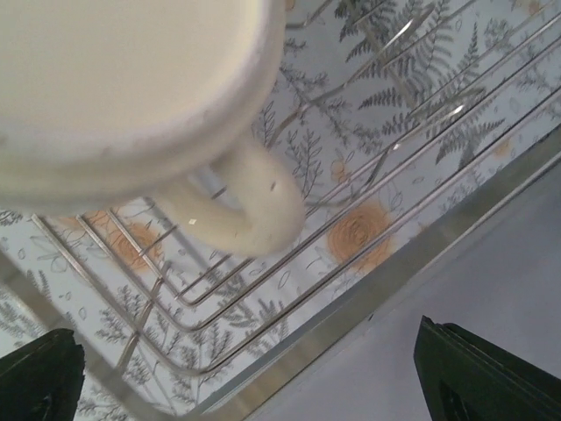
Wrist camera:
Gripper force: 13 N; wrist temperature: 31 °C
Please report the distance between the lens and the cream mug seen at (78, 89).
6.6 cm.

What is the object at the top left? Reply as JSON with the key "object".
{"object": "cream mug"}

Work out how far the spot at pixel (227, 364) is from the camera's viewpoint.
23.6 cm.

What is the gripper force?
13 N

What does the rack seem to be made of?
The rack seems to be made of shiny metal wire.

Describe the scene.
A cream mug with a handle is seen close up over a metal wire rack. Beneath the rack is a pale surface printed with grey ferns and leaves and some orange-brown round shapes. Two dark gripper fingers show at the lower edges, and a plain grey area fills the lower right.

